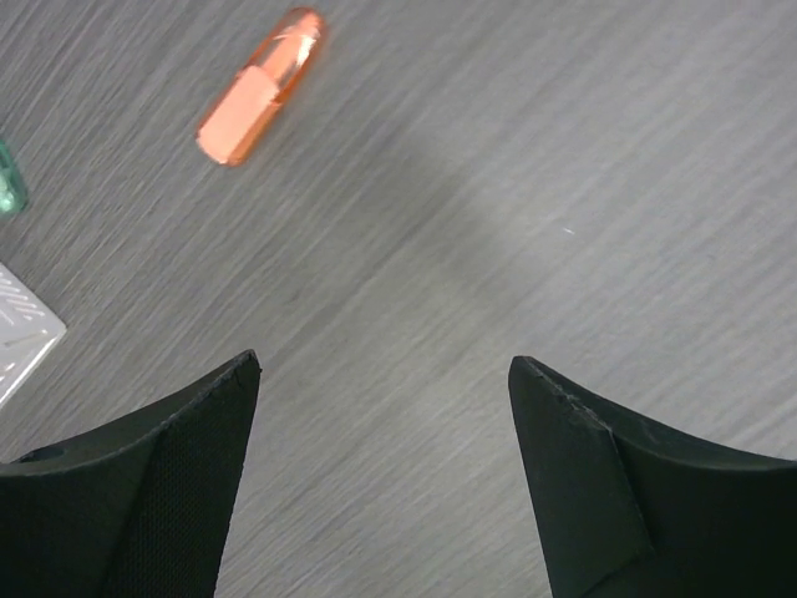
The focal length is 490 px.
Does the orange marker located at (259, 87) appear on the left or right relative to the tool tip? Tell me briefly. Left, judging by the image.
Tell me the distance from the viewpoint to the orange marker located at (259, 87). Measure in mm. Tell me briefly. About 234mm from the camera.
